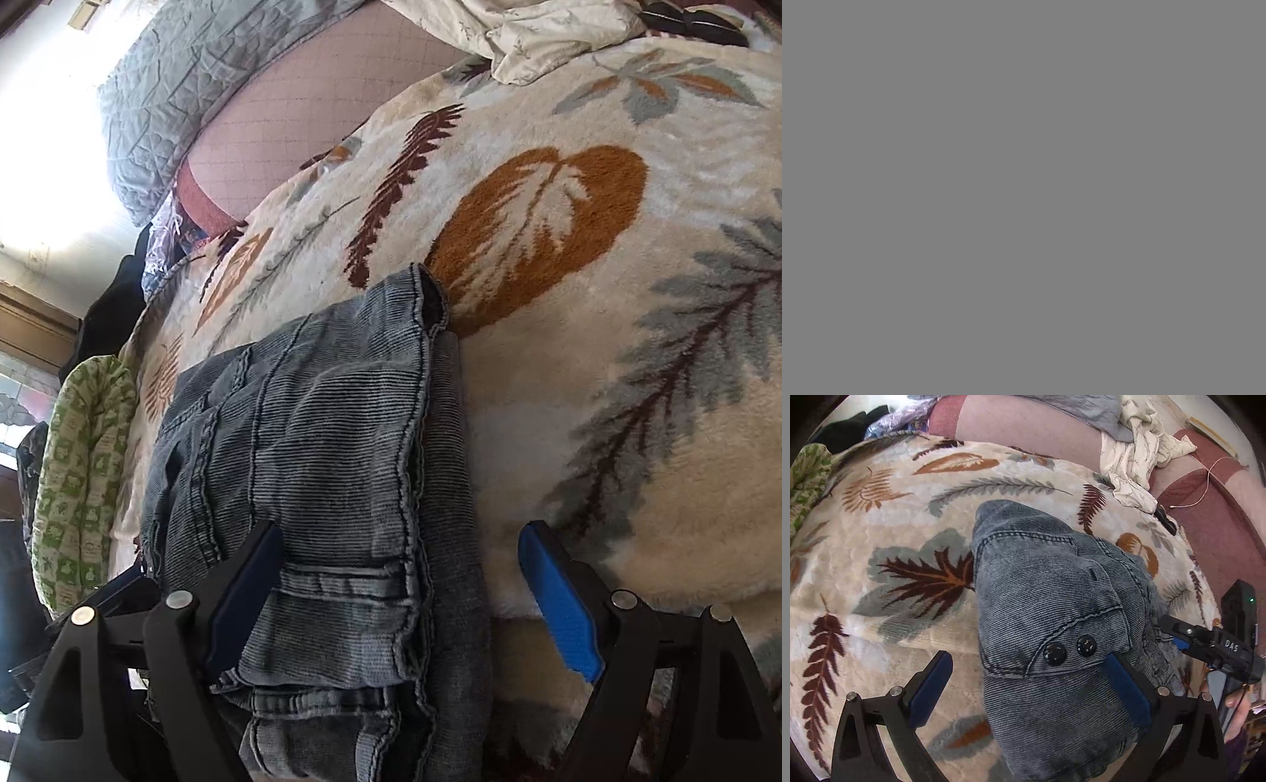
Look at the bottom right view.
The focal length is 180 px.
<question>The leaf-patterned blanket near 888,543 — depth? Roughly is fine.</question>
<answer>Roughly 16 centimetres.</answer>
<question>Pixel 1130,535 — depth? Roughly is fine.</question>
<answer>Roughly 32 centimetres.</answer>
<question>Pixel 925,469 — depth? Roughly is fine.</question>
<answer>Roughly 23 centimetres.</answer>
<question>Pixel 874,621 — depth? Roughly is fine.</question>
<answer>Roughly 11 centimetres.</answer>
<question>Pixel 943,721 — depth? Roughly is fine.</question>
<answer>Roughly 11 centimetres.</answer>
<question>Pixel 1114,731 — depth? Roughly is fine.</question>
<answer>Roughly 9 centimetres.</answer>
